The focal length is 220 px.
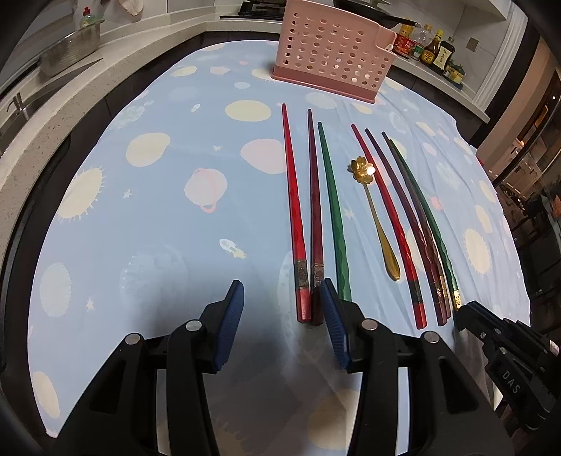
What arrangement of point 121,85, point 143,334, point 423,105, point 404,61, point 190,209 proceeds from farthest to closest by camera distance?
point 404,61
point 423,105
point 121,85
point 190,209
point 143,334

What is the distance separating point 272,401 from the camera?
0.095 meters

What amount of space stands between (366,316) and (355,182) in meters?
0.119

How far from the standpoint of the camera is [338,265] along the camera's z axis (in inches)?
5.69

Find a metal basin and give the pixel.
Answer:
(70, 53)

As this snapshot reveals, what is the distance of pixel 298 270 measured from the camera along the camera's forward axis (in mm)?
137

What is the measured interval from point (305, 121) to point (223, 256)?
7.15 inches

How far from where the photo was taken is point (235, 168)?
0.174 metres

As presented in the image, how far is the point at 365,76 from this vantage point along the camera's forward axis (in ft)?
0.887

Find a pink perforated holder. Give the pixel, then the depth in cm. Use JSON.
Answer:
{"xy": [332, 65], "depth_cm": 25.6}

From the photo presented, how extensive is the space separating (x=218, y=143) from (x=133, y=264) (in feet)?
0.429

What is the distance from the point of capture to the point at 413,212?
0.185m

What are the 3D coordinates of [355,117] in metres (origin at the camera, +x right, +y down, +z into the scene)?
(0.103, -0.152, 0.259)

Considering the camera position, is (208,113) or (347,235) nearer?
(347,235)

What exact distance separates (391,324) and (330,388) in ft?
0.206

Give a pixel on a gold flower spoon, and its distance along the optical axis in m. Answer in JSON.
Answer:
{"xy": [374, 213], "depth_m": 0.175}

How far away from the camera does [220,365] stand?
0.218ft

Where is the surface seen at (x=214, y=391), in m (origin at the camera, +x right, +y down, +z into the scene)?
(-0.039, 0.094, 0.093)

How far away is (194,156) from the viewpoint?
17.5 cm

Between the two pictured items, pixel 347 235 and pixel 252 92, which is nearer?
pixel 347 235
